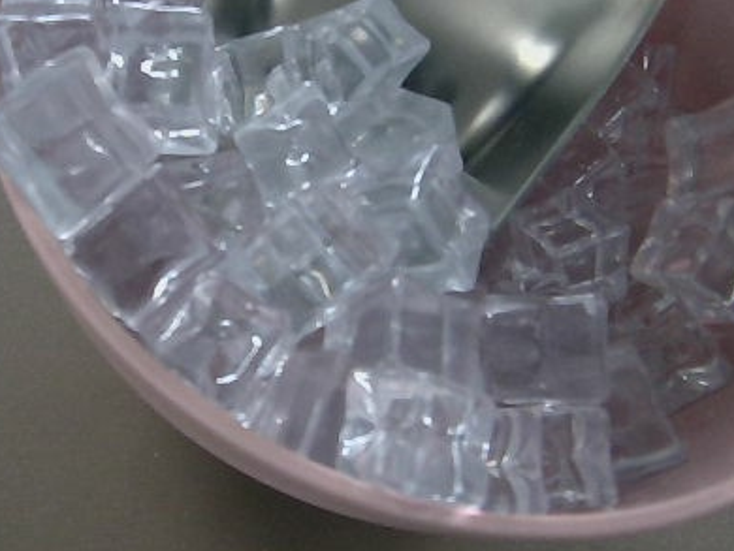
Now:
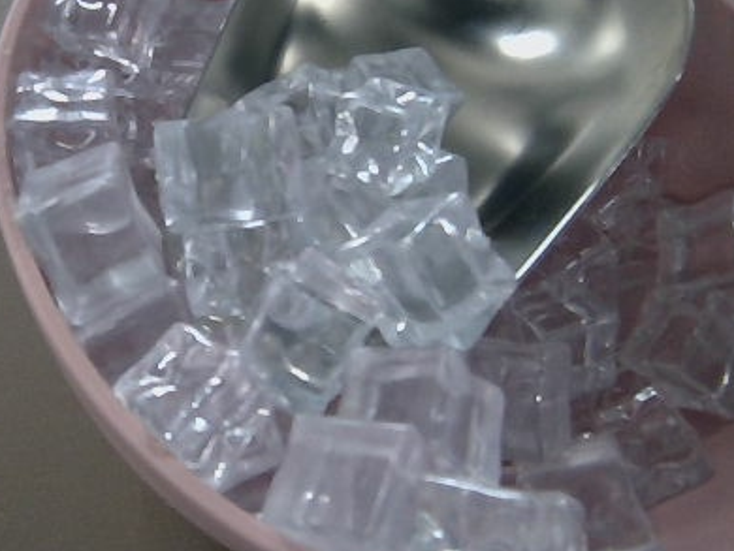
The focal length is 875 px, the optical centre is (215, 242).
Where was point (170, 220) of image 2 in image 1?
moved
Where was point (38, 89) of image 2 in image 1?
moved
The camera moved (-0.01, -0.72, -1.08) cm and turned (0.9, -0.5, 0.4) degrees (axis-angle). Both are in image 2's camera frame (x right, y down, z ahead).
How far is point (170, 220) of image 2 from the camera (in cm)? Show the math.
Match in image 1: it moved, so can't triangulate
Depth by eye ≈ 18.2 cm
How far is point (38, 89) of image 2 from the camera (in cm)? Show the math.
Match in image 1: it moved, so can't triangulate
Depth by eye ≈ 19.3 cm
